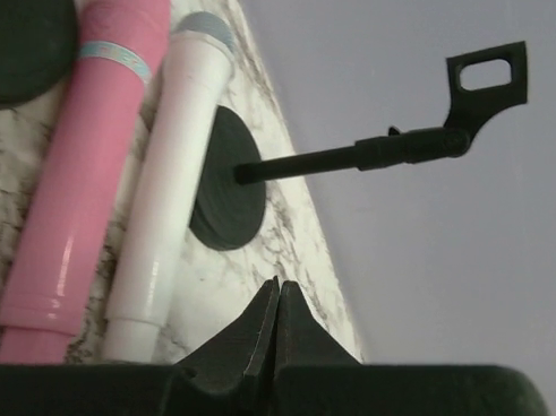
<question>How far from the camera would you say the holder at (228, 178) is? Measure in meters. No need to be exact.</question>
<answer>0.34 m</answer>
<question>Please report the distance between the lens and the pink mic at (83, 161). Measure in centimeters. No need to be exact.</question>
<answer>21 cm</answer>
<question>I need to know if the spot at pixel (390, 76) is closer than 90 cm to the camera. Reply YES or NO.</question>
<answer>YES</answer>
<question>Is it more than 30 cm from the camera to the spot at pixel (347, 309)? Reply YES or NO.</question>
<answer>YES</answer>
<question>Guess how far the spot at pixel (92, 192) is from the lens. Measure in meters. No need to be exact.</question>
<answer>0.21 m</answer>
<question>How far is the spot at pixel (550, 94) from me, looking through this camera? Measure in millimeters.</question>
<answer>417 mm</answer>
